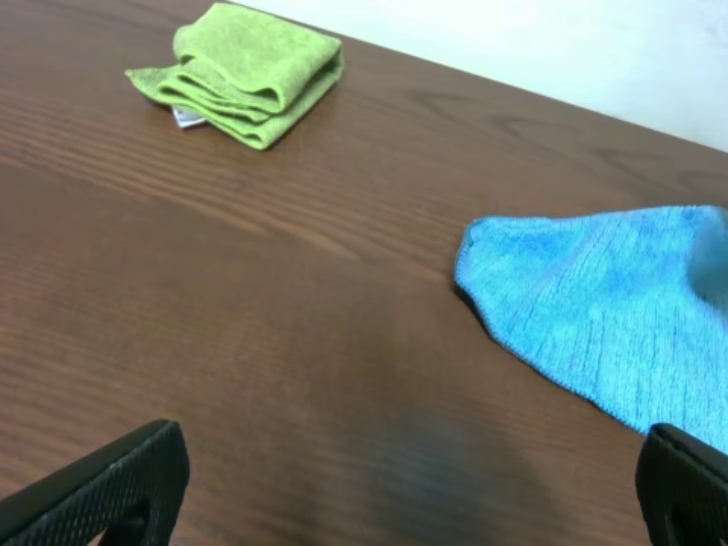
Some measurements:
the spot at [504, 32] or the spot at [164, 176] nearer to camera
(A) the spot at [504, 32] (B) the spot at [164, 176]
B
How far off is the spot at [425, 457] from whoever took this picture?
(A) 417 millimeters (B) 133 millimeters (C) 235 millimeters (D) 739 millimeters
C
How far away from the viewer does the spot at [6, 160] sit?
(A) 327 millimeters (B) 172 millimeters
A
Let me know the depth of the spot at [247, 349].
(A) 466 millimeters (B) 261 millimeters (C) 1482 millimeters (D) 831 millimeters
B
